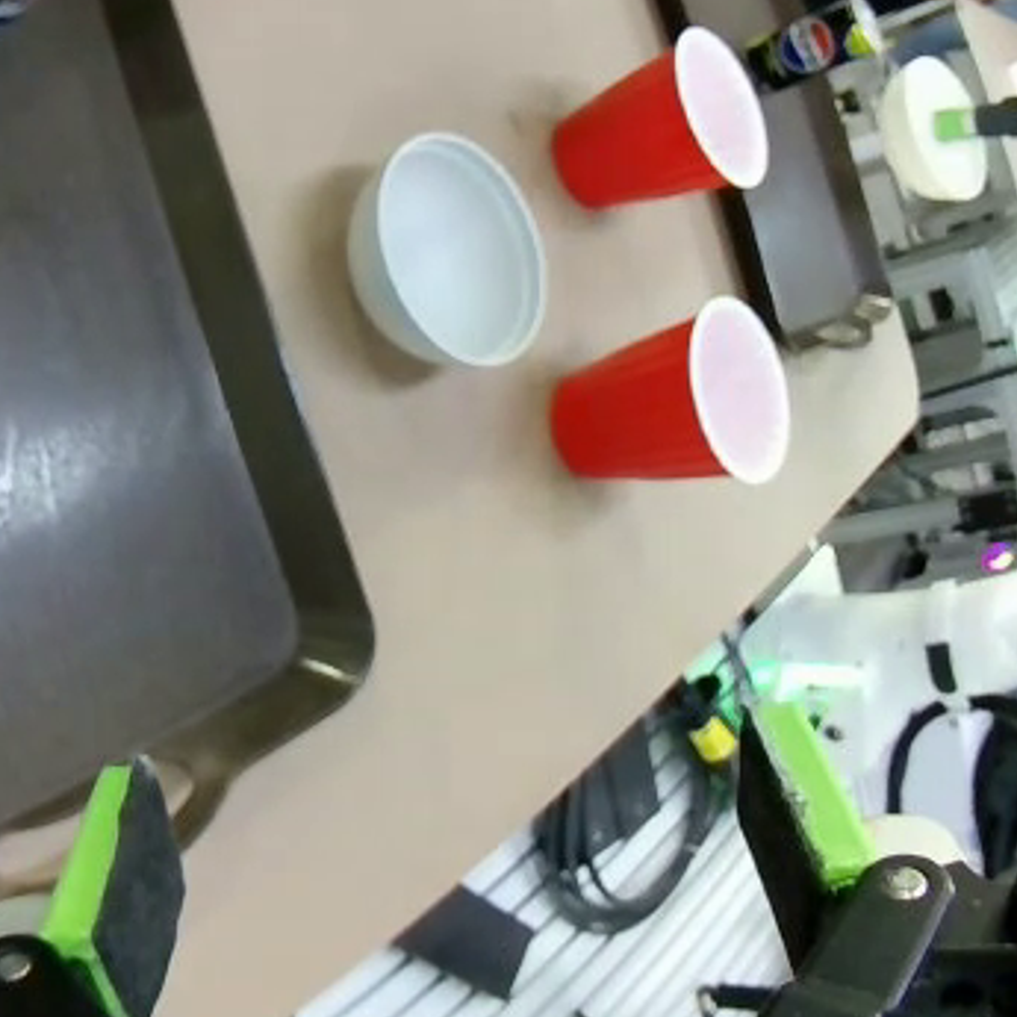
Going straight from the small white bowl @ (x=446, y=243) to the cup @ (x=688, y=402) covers 150 millimeters.
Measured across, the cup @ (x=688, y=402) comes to 77 millimeters.
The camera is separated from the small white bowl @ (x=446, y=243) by 557 millimeters.
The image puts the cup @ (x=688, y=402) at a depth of 507 millimeters.
